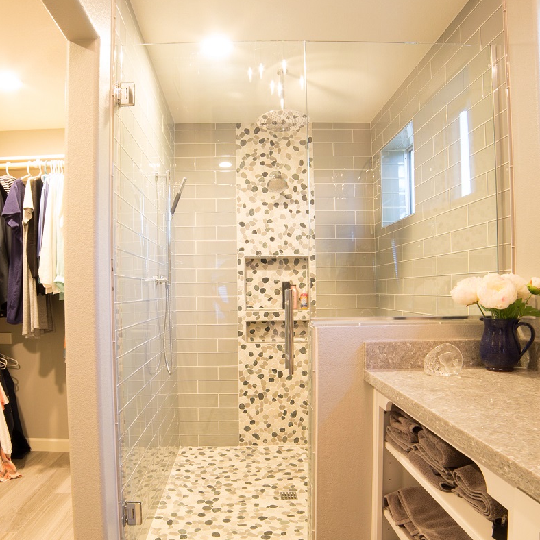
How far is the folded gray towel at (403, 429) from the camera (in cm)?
136.9
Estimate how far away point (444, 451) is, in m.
1.10
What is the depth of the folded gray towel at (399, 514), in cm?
143.0
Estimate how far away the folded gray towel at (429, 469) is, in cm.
113.3
